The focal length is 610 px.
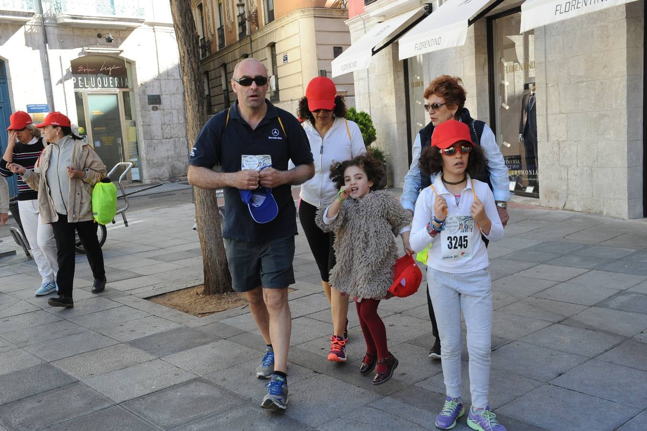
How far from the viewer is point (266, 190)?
3.57 metres

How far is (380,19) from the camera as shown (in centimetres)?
1433

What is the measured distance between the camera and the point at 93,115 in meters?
22.5

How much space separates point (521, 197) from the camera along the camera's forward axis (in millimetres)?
10906

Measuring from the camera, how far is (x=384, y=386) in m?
3.69

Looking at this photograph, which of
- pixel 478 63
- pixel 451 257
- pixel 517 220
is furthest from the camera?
pixel 478 63

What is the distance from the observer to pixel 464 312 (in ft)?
10.3

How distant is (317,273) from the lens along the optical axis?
6.88 m

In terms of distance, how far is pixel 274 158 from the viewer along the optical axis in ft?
12.0

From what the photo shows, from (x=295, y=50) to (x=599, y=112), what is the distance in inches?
657

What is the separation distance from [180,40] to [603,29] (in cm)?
588

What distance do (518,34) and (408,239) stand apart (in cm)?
843

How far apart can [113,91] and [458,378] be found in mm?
22127

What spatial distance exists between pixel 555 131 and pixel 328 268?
6.60 m

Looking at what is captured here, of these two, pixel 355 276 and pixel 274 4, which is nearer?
pixel 355 276

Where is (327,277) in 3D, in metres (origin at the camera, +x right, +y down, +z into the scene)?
(0.03, 0.44, 4.36)

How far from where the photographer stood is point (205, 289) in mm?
6066

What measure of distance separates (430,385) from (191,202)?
13.2 m

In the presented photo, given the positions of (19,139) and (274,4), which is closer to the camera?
(19,139)

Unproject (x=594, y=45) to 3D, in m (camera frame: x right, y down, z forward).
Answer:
(3.83, -2.40, 8.64)

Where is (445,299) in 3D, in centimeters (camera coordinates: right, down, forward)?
(63, 43, 316)

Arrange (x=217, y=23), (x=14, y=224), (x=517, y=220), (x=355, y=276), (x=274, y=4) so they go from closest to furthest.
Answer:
(x=355, y=276)
(x=517, y=220)
(x=14, y=224)
(x=274, y=4)
(x=217, y=23)

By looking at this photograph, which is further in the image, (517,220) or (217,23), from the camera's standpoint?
(217,23)
